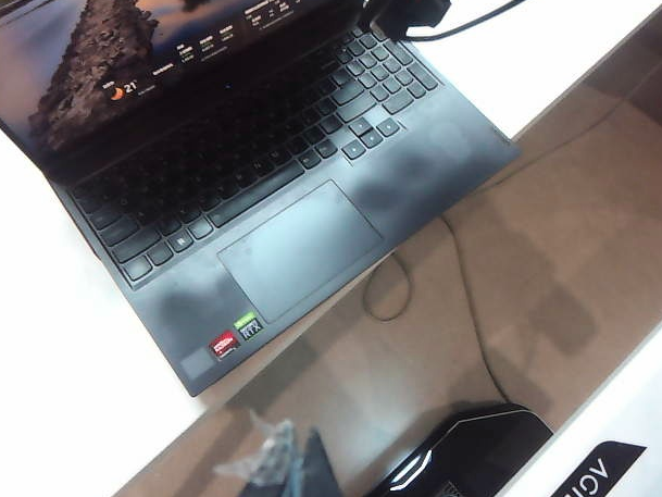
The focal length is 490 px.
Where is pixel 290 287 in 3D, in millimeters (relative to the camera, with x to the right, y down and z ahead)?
(-33, 32, 405)

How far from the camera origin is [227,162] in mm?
450

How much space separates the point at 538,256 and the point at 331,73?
96.6cm

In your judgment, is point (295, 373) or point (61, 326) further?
point (295, 373)

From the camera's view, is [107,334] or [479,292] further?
[479,292]

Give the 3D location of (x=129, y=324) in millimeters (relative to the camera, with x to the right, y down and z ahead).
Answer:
(-165, 63, 413)

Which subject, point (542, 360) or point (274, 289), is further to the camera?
point (542, 360)

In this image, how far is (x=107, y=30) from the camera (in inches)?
14.83

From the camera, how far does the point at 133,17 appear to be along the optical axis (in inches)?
15.06

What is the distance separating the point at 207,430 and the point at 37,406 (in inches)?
30.23

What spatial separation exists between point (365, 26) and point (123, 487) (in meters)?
0.387

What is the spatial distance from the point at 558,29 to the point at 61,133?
510 mm

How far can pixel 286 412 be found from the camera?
1116 mm

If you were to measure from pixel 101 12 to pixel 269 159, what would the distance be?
0.167 metres

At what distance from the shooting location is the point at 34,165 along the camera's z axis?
0.473m

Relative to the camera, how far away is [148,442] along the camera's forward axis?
37.9cm

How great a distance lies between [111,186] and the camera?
0.440m

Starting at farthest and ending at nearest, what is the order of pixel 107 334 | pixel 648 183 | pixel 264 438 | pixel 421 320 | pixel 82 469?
pixel 648 183, pixel 421 320, pixel 264 438, pixel 107 334, pixel 82 469

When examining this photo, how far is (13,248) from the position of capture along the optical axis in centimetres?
44.0

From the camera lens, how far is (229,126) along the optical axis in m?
0.465

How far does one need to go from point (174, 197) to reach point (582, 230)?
46.42 inches

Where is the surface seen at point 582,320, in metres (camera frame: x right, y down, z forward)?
(0.619, 0.177, 1.204)

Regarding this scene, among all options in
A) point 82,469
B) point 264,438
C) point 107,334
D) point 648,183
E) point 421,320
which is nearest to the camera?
point 82,469
